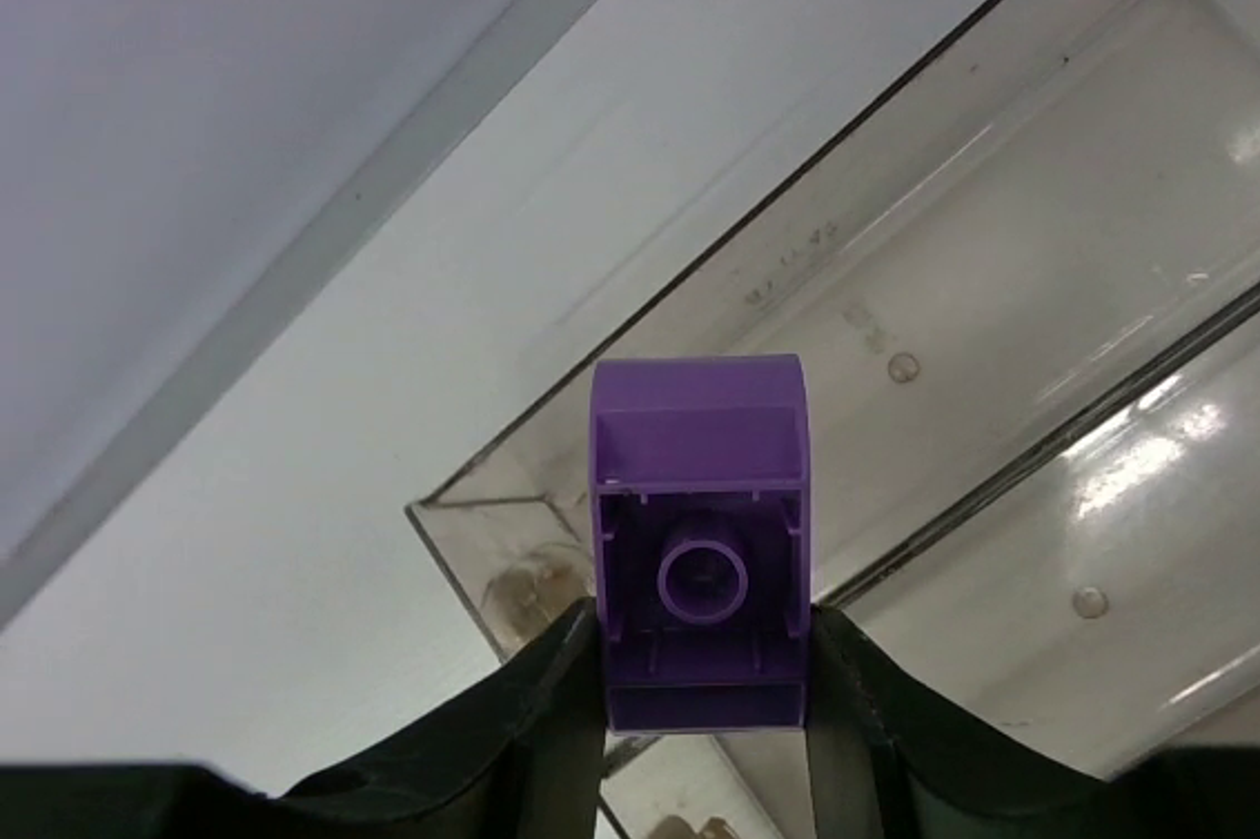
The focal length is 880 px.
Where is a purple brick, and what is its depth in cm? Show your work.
Position in the image: (700, 441)
Edges: (700, 359), (700, 731)
Apparent size = 731 - 359 = 372 px
True size ≈ 5.8 cm
Distance from the camera = focal length × true size / apparent size = 880 × 5.8 / 372 = 13.7 cm
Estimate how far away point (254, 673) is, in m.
0.314
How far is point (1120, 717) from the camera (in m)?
0.224
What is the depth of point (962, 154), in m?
0.230
